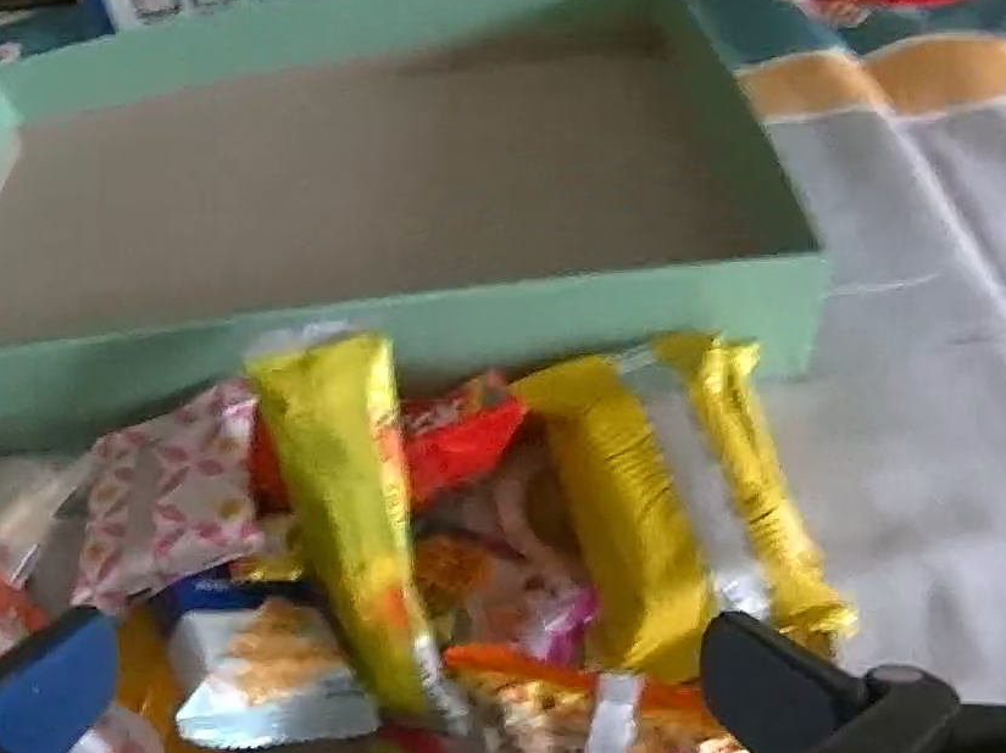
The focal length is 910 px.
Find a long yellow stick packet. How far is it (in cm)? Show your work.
Location: (346, 511)
Edges: (315, 345), (390, 717)
Size in pixels = sqrt((390 - 315)^2 + (717 - 345)^2) = 379 px
Actual size: about 10.4 cm
Depth = focal length * actual size / size in pixels = 910 * 10.4 / 379 = 25.0 cm
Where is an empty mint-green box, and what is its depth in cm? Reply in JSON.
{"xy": [329, 185], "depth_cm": 41.2}
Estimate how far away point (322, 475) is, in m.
0.238
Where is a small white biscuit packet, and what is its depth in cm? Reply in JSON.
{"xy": [267, 675], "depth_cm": 22.4}
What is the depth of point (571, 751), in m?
0.190
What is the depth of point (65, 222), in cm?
43.2
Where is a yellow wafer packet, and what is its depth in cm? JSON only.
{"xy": [651, 511], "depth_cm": 23.8}
